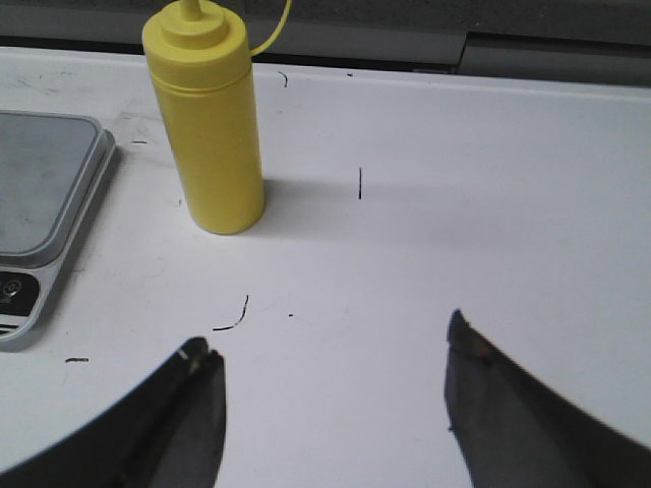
Can you tell if the spot at column 173, row 470 is more than 4.3 centimeters away from the camera? Return a boolean. -> true
Give me the depth of the spot at column 527, row 120. (Unit: cm) -> 50.7 centimeters
Distance of the spot at column 33, row 305 from the lens in cm? -> 34.3 centimeters
Depth-wise, the spot at column 187, row 75 or the spot at column 55, row 280: which comes first? -> the spot at column 187, row 75
camera to the spot at column 339, row 331 distance pls
(Unit: cm) -> 36.2 centimeters
Taking depth into account, what's the distance between the spot at column 55, row 280 and the spot at column 187, row 75 in cm? -> 18.5 centimeters
